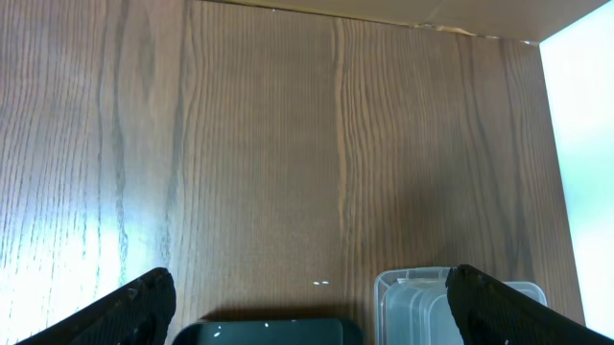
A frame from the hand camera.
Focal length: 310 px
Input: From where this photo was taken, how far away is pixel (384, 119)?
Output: 16.5in
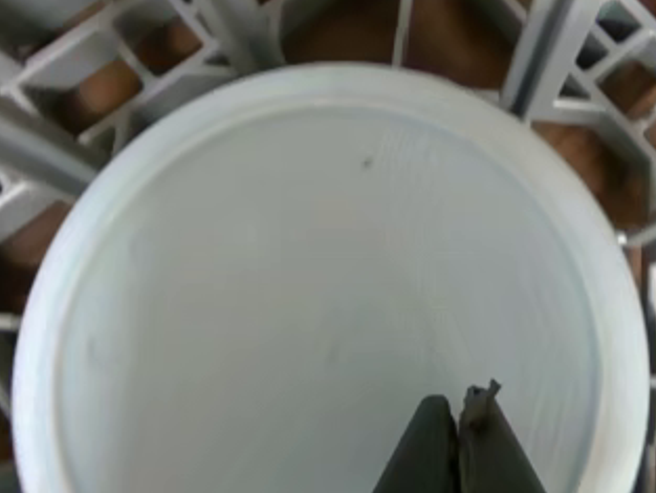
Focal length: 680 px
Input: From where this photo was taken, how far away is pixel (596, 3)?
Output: 5.0in
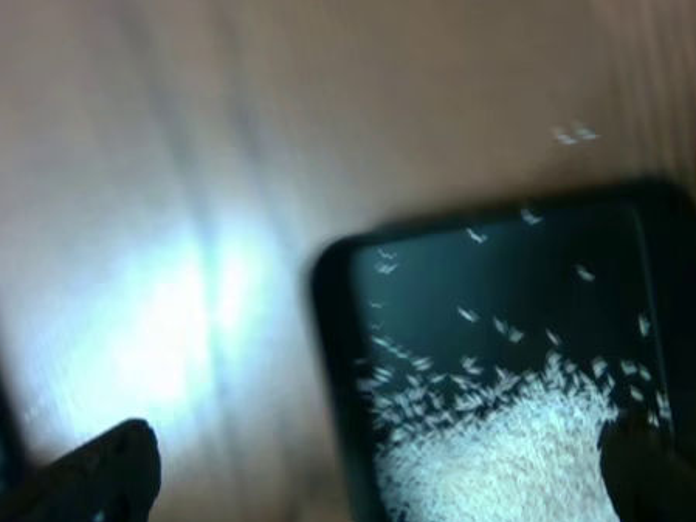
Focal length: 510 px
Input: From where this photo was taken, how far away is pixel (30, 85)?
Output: 11.7in
